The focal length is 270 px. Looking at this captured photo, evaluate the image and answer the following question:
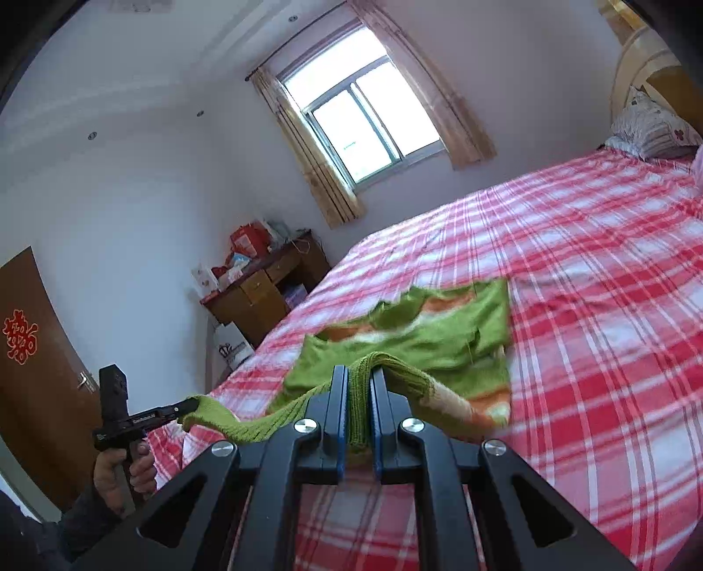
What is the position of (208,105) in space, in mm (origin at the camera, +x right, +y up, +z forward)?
(-1775, 2381, 2239)

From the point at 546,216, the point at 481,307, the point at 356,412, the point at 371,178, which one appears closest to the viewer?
the point at 356,412

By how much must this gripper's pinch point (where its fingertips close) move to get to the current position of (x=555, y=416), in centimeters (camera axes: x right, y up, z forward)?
(19.7, -7.6, 6.3)

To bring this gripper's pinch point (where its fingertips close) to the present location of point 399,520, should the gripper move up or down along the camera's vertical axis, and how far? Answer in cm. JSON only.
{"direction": "down", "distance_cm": 16.9}

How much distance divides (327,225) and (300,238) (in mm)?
307

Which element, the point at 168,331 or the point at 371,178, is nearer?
the point at 168,331

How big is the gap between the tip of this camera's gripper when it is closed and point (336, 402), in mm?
34

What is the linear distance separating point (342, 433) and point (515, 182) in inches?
54.84

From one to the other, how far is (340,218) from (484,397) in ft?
7.76

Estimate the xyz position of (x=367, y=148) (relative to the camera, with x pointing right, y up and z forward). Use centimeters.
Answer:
(11.4, 141.5, 218.5)

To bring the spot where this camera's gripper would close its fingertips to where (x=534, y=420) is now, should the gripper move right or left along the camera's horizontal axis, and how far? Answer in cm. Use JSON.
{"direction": "right", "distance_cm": 17.8}

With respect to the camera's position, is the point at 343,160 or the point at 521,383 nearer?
the point at 521,383

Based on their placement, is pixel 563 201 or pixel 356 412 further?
pixel 563 201

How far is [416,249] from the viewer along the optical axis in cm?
90.0

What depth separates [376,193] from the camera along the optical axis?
90.50 inches

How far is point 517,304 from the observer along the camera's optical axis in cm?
37.6

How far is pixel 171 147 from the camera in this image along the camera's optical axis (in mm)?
1982

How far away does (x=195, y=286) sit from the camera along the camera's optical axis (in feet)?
6.85

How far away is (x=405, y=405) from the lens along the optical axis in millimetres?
95

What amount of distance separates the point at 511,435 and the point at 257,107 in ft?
10.24

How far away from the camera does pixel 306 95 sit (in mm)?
2035

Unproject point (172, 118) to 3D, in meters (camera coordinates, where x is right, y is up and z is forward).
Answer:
(-2.064, 2.079, 1.966)

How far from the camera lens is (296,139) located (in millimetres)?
2151

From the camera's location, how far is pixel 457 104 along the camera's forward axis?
5.041 feet

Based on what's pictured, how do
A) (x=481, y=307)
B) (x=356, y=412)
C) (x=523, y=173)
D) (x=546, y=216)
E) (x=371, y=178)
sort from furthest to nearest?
(x=371, y=178) → (x=523, y=173) → (x=546, y=216) → (x=481, y=307) → (x=356, y=412)

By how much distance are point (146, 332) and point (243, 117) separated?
7.782 ft

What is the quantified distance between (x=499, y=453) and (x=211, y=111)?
12.026 feet
